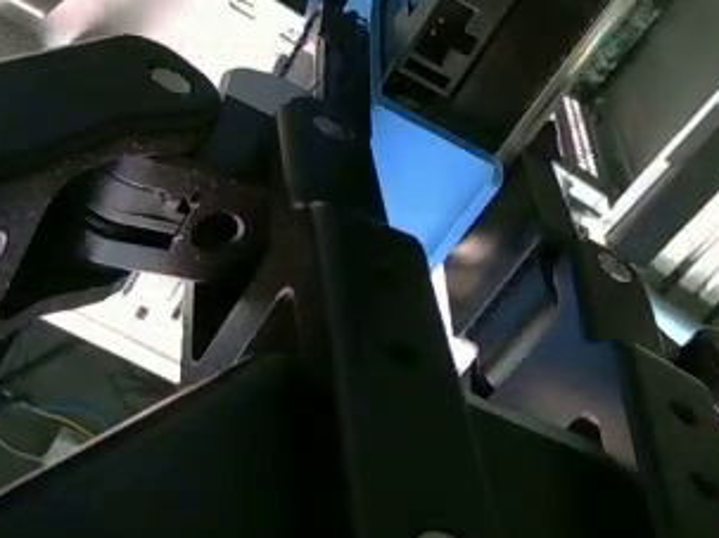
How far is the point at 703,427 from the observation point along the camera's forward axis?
0.318ft

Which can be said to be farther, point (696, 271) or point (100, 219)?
point (696, 271)

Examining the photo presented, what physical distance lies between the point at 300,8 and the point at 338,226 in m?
0.27

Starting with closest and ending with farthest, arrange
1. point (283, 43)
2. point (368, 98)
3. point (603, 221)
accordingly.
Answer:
point (368, 98)
point (283, 43)
point (603, 221)

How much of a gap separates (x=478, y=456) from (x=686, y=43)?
0.40 metres

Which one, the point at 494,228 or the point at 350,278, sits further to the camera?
the point at 494,228

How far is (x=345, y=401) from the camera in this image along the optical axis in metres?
0.08

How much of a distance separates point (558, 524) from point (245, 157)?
5.5 centimetres

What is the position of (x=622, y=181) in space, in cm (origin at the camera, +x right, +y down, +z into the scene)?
(11.2, -3.8, 39.6)

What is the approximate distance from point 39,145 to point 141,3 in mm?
460

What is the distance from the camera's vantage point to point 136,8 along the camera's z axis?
1.705 feet

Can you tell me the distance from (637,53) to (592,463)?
43.5 centimetres

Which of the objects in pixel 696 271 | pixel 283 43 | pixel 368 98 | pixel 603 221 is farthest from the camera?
pixel 696 271

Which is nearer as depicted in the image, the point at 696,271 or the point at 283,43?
the point at 283,43

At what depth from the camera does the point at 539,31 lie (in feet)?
0.46

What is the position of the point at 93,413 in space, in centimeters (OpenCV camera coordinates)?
(-49.5, 26.7, 178.3)

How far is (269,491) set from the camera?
2.92 inches

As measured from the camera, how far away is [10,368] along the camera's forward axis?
145.9cm

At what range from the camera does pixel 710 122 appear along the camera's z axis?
353mm

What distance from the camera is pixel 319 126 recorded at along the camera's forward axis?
0.12 m

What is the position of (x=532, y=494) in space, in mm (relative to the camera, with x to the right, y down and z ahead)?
(15, 20, 86)

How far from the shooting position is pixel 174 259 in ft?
0.36

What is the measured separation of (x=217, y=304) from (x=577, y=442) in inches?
1.76
